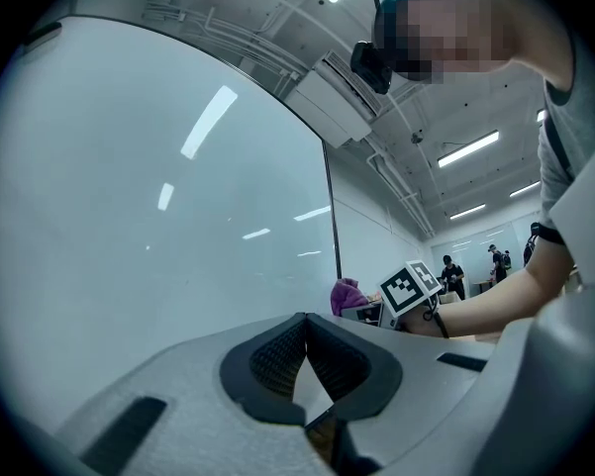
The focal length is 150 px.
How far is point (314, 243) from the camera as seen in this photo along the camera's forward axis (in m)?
0.346

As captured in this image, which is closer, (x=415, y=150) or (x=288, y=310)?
(x=288, y=310)

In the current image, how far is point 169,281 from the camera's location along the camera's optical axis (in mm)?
141

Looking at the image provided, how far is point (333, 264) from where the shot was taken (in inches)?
14.70

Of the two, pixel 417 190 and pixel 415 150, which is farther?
pixel 417 190

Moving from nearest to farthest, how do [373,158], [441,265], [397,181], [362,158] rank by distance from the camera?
1. [373,158]
2. [397,181]
3. [362,158]
4. [441,265]

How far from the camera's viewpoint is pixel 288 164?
1.176 ft

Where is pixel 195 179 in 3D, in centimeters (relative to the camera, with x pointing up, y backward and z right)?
(8.6, -19.0, -15.0)

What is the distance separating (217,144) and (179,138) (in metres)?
0.066

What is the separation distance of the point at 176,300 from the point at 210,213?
12.3cm

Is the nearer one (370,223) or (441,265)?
(370,223)

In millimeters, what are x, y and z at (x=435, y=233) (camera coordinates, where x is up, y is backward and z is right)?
(186, -4203, 4888)

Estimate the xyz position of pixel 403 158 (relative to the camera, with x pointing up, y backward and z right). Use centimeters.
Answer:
(173.7, -263.0, 228.9)

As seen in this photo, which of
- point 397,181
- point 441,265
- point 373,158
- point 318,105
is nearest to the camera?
point 318,105

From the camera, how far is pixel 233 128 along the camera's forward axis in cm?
25.8

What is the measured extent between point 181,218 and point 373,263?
208.8 centimetres

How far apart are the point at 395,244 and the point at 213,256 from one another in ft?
10.168

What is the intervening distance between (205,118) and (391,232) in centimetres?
311.0

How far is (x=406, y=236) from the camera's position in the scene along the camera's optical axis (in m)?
3.269

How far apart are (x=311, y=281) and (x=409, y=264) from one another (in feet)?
0.613

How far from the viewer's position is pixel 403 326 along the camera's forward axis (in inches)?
7.77

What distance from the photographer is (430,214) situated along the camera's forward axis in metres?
4.182

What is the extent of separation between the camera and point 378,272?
1888 millimetres
